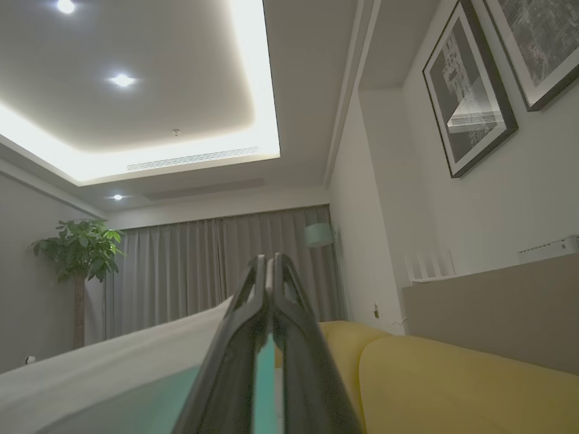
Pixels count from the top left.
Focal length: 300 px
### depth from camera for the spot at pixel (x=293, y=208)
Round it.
12 ft

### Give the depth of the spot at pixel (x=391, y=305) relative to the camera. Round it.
6 ft

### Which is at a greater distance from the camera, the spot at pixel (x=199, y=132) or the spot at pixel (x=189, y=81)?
the spot at pixel (x=199, y=132)

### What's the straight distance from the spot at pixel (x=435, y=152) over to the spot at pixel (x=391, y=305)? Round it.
3 ft

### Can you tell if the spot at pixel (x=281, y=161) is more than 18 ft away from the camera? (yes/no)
no

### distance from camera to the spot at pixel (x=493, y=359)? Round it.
2 ft

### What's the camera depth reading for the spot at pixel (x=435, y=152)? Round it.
5 ft

